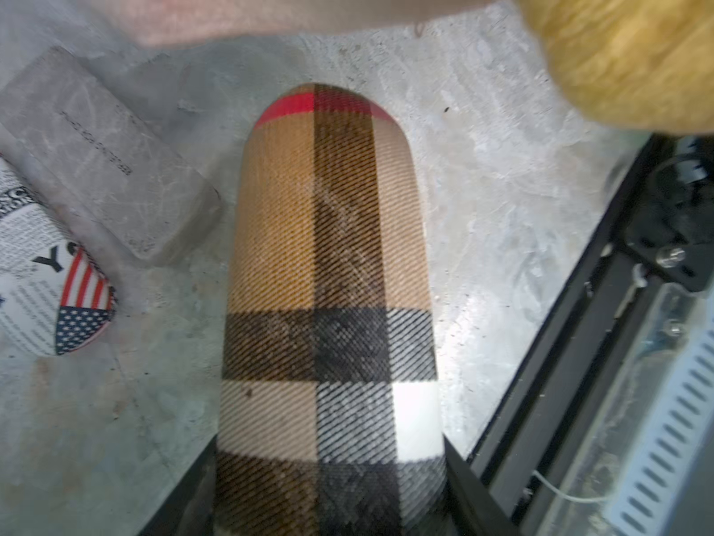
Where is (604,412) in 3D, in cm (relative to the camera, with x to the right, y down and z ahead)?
(17.9, 9.9, 23.7)

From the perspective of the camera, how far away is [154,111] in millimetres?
230

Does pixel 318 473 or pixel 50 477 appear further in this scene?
pixel 50 477

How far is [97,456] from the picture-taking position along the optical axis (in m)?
0.191

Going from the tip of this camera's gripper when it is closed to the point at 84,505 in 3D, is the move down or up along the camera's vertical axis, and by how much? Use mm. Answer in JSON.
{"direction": "down", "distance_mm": 101}

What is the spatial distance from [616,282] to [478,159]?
5.52 inches

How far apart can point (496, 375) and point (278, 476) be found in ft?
0.702

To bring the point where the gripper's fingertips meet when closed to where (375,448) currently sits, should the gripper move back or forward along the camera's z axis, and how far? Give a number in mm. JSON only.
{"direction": "back", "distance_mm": 31}

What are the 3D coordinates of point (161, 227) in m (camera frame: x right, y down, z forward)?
(-0.130, -0.025, 0.188)

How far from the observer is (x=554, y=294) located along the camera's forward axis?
0.251 metres

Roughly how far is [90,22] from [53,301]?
0.228 metres

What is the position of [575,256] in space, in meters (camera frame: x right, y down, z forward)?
(0.173, -0.008, 0.259)

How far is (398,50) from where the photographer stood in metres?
0.268

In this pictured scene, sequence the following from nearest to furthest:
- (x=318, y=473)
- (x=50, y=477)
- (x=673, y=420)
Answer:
(x=318, y=473)
(x=50, y=477)
(x=673, y=420)

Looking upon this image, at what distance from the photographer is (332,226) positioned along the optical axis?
76 mm

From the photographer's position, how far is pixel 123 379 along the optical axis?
0.201 meters

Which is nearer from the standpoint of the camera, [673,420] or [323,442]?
[323,442]

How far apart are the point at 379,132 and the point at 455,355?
0.605 feet

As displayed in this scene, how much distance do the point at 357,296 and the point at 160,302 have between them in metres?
0.204

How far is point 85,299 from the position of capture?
178 millimetres

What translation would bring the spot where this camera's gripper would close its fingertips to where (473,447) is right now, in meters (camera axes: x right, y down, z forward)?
(0.092, 0.070, 0.131)

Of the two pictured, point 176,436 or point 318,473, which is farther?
point 176,436

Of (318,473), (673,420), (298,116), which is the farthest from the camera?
(673,420)

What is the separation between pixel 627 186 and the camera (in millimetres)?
274

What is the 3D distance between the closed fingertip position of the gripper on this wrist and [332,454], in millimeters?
37

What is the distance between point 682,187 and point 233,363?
34.1cm

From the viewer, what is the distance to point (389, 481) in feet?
0.202
